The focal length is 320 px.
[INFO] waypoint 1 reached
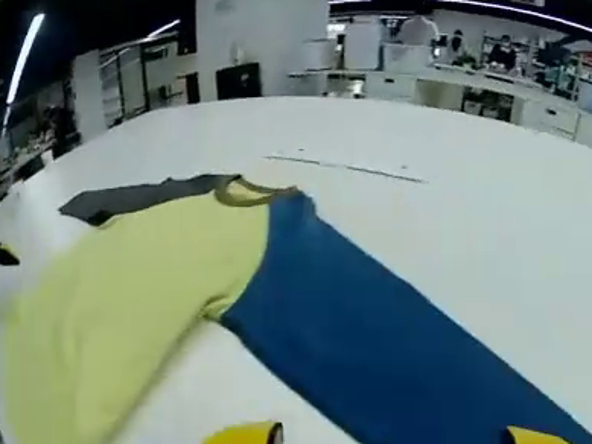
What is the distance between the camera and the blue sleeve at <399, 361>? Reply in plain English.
Looks like 7.5in.
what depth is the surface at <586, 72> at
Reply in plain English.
It's about 140.6in away.
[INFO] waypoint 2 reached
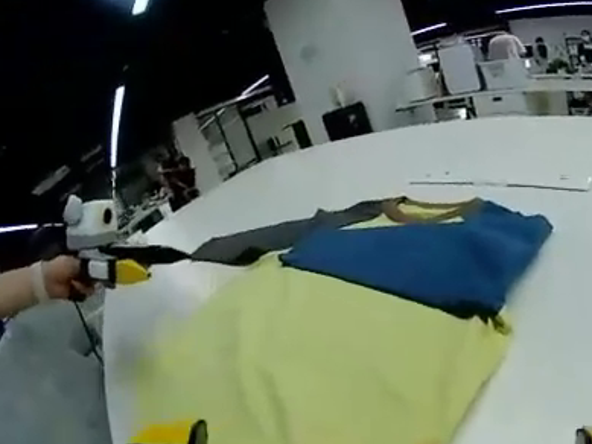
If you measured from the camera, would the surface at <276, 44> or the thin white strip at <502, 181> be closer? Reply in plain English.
Pretty sure it's the thin white strip at <502, 181>.
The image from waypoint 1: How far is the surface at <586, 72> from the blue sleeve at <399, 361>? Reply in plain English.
Roughly 261.9in in a straight line.
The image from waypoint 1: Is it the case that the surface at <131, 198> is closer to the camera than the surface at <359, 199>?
no
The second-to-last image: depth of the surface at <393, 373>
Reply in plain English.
Depth: 7.2in.
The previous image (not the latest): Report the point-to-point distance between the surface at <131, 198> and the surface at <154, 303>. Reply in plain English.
About 12.7in.
